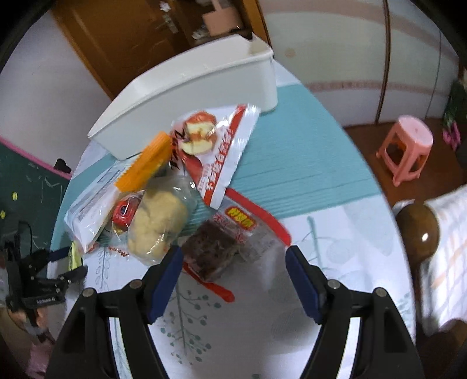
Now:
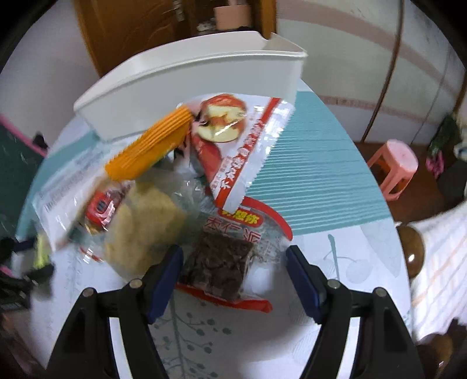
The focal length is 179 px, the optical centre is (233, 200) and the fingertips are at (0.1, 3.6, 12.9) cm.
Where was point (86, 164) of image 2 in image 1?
[107, 181]
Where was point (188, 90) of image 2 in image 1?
[180, 109]
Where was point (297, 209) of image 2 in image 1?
[277, 196]
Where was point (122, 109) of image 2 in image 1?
[128, 133]
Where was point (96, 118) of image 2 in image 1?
[109, 143]
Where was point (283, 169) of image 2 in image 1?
[265, 163]
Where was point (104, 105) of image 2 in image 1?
[114, 131]
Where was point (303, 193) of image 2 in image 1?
[283, 182]
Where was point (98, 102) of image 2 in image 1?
[108, 129]
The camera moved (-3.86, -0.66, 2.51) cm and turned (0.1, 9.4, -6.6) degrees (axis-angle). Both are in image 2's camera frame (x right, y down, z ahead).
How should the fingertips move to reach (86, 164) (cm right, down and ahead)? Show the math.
Match in image 1: (107, 181)
Lens distortion: too large to triangulate
Depth by eye ≈ 14.8 cm
Right of the camera ≈ -16.7 cm
Down from the camera ≈ -4.1 cm
From the fingertips = (right, down, depth) - fingertips = (-16.7, -4.1, 14.8) - (0.1, 3.6, 12.9) = (-16.8, -7.7, 1.9) cm
Between the fingers? no
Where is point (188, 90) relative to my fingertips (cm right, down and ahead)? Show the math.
Match in image 1: (180, 109)
Lens distortion: significant, but it mostly cancels in the depth
Without the rotation = (180, 109) rotated by (-0.1, -9.4, 6.6) degrees = (158, 96)
Parallax in x = 158 - 188 = -30 px
Pixels from centre = 158 - 233 = -75 px
Depth = (focal length · move right - pixels from centre · move ahead) / parallax = (179 · (-3.86) - (-75) · 2.51) / (-30) = (-690.94 - (-188.25)) / (-30) = -502.69 / (-30) = 16.8 cm
Right of the camera ≈ -5.1 cm
Down from the camera ≈ -12.3 cm
From the fingertips = (right, down, depth) - fingertips = (-5.1, -12.3, 16.8) - (0.1, 3.6, 12.9) = (-5.2, -15.9, 3.9) cm
Between the fingers? no
